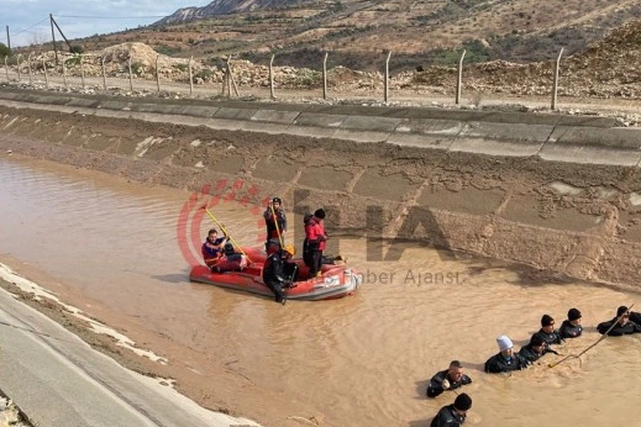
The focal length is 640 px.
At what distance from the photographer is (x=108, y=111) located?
91.6 feet

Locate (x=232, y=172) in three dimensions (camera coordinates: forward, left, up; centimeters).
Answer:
(1946, 268, 126)

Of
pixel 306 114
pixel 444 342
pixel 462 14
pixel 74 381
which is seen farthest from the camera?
pixel 462 14

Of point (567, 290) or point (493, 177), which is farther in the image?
point (493, 177)

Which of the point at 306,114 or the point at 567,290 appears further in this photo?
the point at 306,114

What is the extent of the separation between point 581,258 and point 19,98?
34.0 metres

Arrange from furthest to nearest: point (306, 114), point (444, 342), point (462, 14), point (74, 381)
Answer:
point (462, 14), point (306, 114), point (444, 342), point (74, 381)

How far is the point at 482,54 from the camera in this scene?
146 feet

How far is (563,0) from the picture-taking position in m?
58.9

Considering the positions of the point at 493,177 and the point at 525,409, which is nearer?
the point at 525,409

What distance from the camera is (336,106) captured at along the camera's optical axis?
1921 cm

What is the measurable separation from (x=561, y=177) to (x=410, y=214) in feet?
10.7

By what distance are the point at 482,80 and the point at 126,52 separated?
115 ft

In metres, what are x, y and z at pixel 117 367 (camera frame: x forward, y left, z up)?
(6.61, 2.13, -1.61)

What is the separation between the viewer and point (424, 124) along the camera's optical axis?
55.0 feet

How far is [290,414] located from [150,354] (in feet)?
7.28

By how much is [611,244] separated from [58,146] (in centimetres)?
2356

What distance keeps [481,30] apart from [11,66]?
150 ft

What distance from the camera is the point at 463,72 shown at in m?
25.9

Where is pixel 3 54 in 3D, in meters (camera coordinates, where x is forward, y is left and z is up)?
(75.03, 37.26, 18.60)

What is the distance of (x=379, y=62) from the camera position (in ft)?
148

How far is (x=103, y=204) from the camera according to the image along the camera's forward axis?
61.1 feet

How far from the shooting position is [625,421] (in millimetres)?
7023
